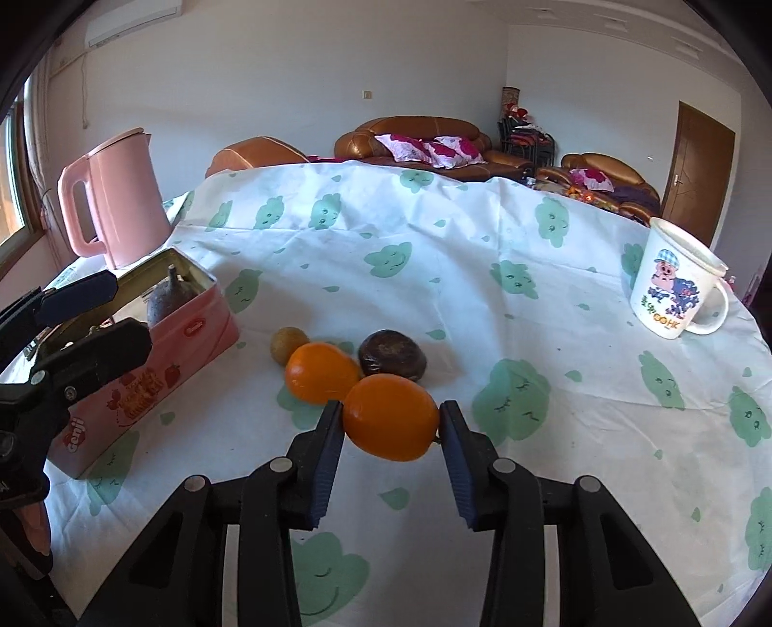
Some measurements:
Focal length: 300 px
<question>If the dark fruit located at (387, 351) stays put, which way does the white cloth located at (585, 314) go to reach it, right or left?</question>
<answer>left</answer>
<question>In the photo, does the white cloth located at (585, 314) lie right or left of the large orange located at (390, 414)?</question>
<answer>right</answer>
<question>Does moving the large orange located at (390, 414) to where the white cloth located at (585, 314) is mean moving it farther from the camera or closer to the camera?</question>
<answer>farther</answer>
<question>For reaching the large orange located at (390, 414), does the white cloth located at (585, 314) go up or down in the picture?</question>
<answer>down</answer>
<question>Is the large orange located at (390, 414) too wide for gripper fingers that max out at 88 mm?</question>
<answer>nope</answer>
<question>With respect to the dark fruit located at (387, 351), where is the large orange located at (390, 414) in depth from the camera: farther or closer?</question>
<answer>closer</answer>
